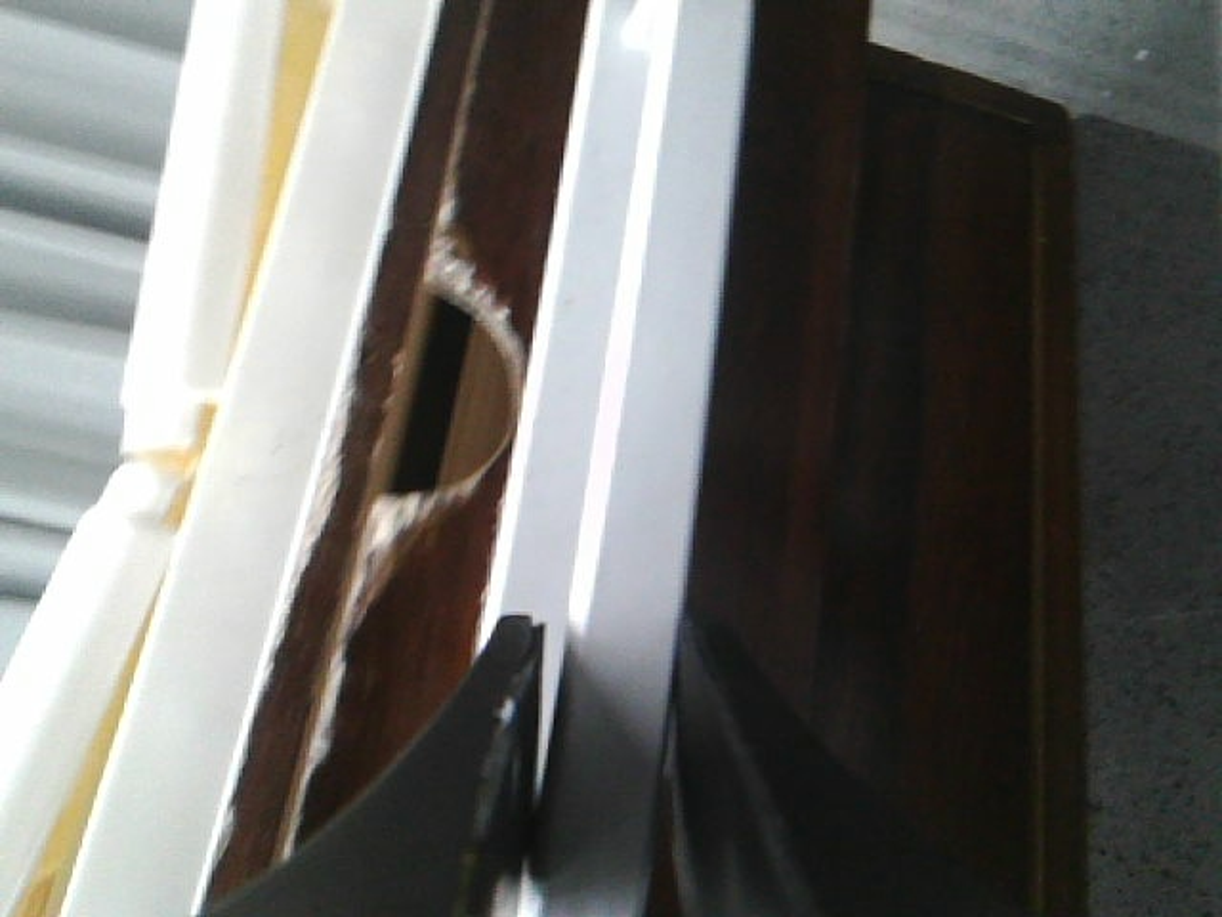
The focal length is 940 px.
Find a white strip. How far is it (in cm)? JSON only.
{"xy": [155, 831], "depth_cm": 20.9}
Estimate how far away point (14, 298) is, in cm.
78.3
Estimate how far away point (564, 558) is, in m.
0.147
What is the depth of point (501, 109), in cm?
17.7
